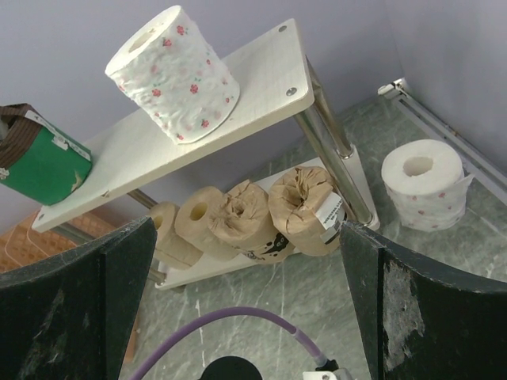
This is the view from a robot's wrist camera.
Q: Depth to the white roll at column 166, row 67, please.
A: Looking through the camera, the white roll at column 166, row 67 is about 31.5 cm away.
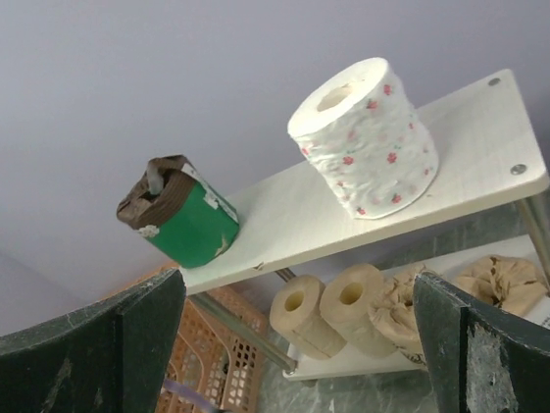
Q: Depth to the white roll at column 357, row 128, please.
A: Looking through the camera, the white roll at column 357, row 128 is about 32.3 cm away.
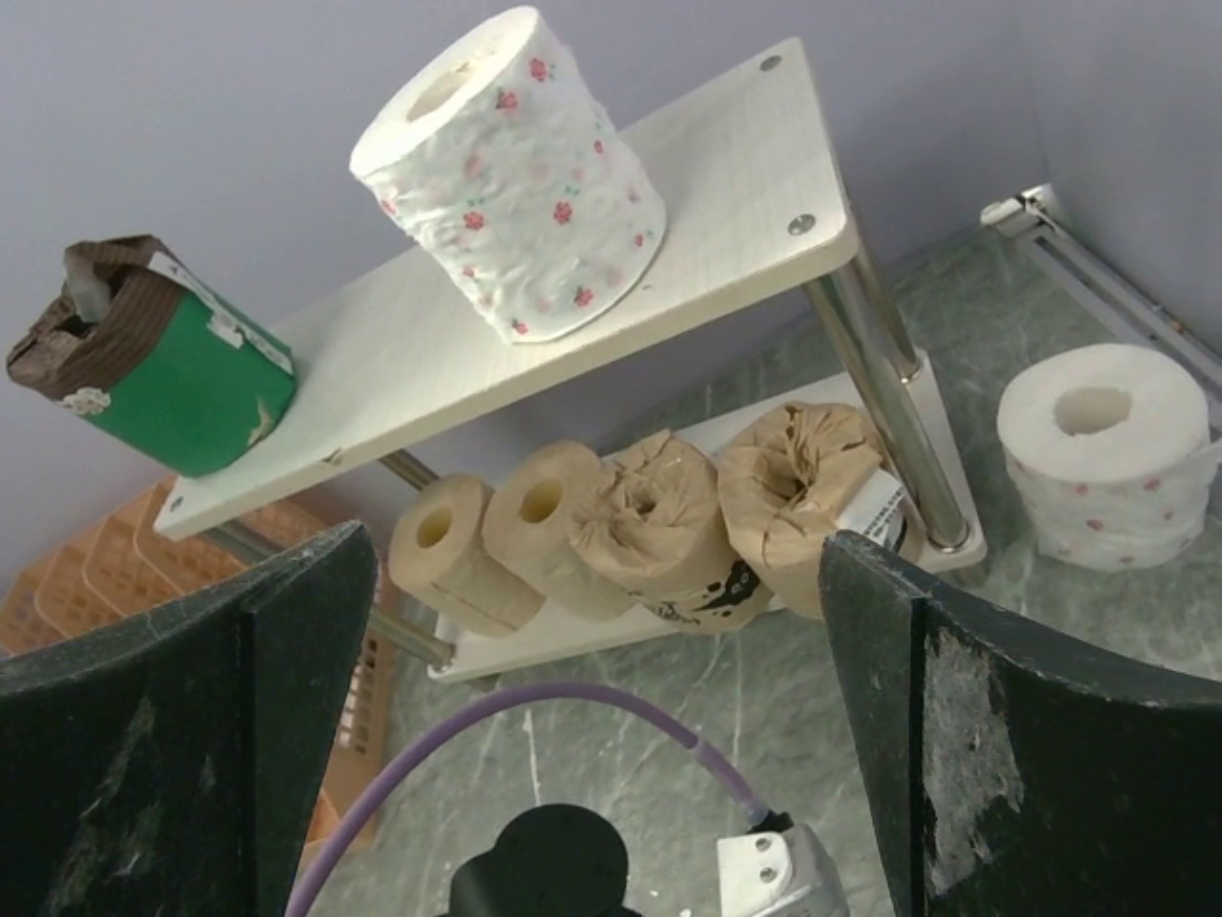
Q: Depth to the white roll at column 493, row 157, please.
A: Looking through the camera, the white roll at column 493, row 157 is about 31.1 cm away.
